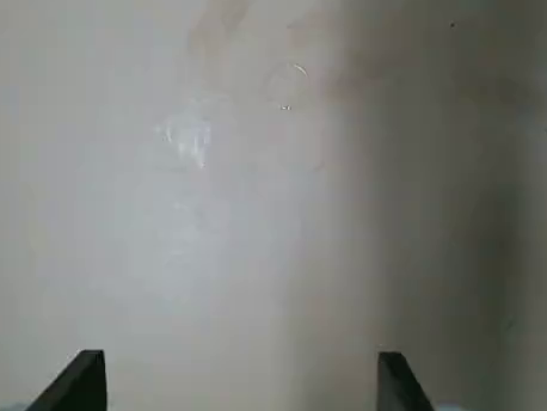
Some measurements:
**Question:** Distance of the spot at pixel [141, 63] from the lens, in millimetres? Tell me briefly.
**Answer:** Maybe 551mm.

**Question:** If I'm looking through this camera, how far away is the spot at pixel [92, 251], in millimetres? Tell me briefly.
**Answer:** Approximately 610mm.

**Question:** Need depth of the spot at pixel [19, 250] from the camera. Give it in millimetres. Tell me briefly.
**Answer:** 610mm.

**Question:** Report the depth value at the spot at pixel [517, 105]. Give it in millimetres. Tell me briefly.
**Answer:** About 558mm from the camera.

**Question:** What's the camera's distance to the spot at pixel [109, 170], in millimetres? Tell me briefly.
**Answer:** Looks like 583mm.

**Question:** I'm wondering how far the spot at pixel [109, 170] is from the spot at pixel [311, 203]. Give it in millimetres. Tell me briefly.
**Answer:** 259mm or so.

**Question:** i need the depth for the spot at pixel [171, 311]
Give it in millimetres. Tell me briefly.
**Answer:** Roughly 630mm from the viewpoint.

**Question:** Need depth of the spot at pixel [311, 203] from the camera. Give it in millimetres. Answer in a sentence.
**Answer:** It's roughly 591mm from the lens.

